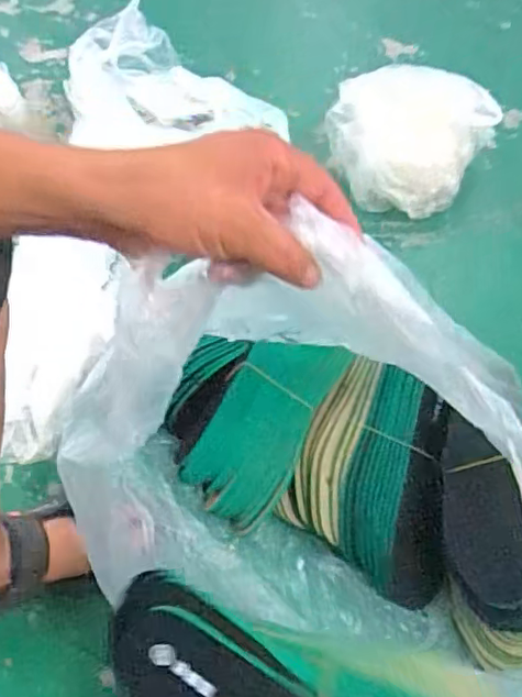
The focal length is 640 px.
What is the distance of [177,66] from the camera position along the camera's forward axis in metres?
0.99

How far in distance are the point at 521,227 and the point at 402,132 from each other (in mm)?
220

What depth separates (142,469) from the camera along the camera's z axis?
2.308ft

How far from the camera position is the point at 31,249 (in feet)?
1.97

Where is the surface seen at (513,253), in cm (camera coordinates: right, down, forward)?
(34.8, -13.0, 91.1)

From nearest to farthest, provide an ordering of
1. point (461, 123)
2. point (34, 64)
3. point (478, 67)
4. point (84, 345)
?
point (84, 345), point (461, 123), point (34, 64), point (478, 67)

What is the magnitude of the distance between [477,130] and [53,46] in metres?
0.73

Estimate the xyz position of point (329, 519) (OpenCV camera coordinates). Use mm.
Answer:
(72, 184, 681)

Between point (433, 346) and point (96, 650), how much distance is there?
0.48m

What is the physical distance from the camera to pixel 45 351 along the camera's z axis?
2.275ft

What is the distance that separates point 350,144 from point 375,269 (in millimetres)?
642

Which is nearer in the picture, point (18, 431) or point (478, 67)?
point (18, 431)

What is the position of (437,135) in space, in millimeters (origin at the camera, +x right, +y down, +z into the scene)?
(237, -285, 890)

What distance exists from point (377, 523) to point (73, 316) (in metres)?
0.40

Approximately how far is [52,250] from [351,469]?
385mm

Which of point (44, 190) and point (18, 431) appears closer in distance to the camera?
point (44, 190)

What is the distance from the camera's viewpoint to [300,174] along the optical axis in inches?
12.36

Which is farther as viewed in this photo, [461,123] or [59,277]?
[461,123]

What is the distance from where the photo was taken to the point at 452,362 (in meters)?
0.37

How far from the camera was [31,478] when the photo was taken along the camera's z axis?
71.8cm

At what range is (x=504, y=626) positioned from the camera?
59.4cm

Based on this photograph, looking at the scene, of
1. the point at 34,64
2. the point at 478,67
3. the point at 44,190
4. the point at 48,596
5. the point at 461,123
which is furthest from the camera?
the point at 478,67

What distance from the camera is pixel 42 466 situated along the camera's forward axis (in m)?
0.72
